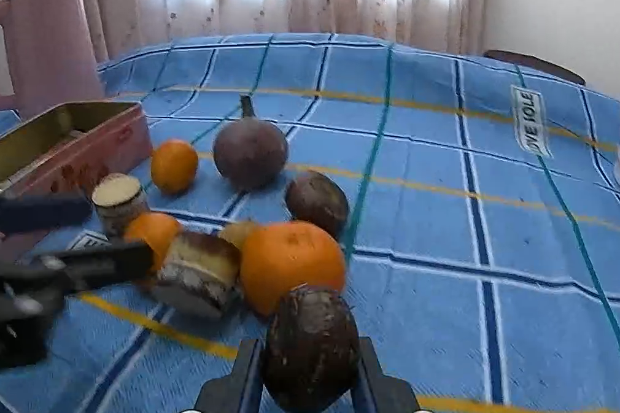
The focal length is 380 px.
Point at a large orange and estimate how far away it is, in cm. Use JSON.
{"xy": [283, 256], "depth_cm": 15.1}
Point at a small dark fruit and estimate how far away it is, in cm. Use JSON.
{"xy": [310, 358], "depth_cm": 9.7}
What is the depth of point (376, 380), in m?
0.091
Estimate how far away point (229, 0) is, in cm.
108.3
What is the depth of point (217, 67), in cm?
43.6
